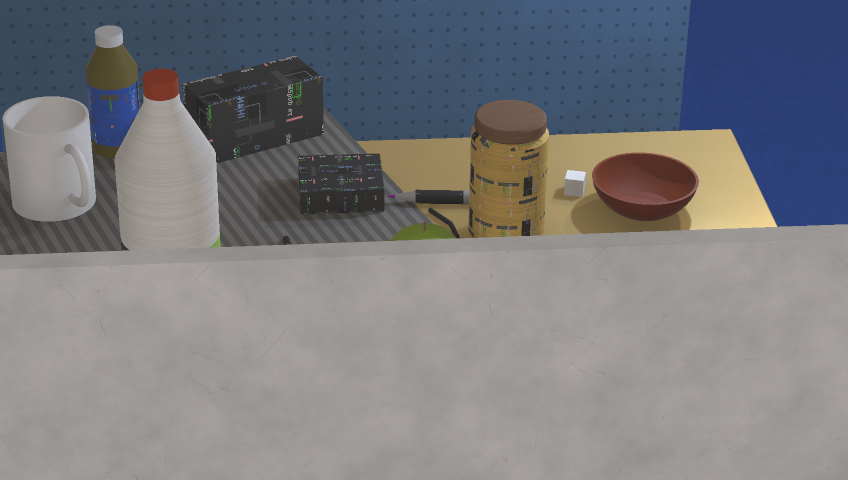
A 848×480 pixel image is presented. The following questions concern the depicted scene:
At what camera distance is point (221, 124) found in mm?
2151

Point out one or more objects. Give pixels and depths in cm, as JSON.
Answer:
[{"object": "bottle", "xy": [111, 91], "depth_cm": 213.6}, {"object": "mug", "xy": [49, 158], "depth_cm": 202.1}]

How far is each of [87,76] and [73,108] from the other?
2.98 inches

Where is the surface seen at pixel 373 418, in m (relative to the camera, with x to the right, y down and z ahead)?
(-0.039, 0.137, 1.496)

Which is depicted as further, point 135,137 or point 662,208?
point 662,208

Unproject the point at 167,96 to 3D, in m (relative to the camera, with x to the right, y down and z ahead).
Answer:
(-0.218, -0.122, 1.657)

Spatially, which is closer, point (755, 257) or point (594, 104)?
point (755, 257)

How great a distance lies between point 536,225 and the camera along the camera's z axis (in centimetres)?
200.7

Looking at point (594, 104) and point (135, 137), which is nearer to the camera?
point (135, 137)

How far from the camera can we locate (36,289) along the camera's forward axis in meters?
1.409

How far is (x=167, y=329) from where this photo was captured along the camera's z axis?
56.57 inches

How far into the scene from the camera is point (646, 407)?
1.515m

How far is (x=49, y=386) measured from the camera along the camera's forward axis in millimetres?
1453

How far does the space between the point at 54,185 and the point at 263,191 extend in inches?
8.94

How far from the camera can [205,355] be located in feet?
4.763

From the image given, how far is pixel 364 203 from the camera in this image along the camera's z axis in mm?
2078

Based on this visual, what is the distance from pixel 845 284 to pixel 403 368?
34.0cm

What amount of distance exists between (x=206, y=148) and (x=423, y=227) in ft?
0.965
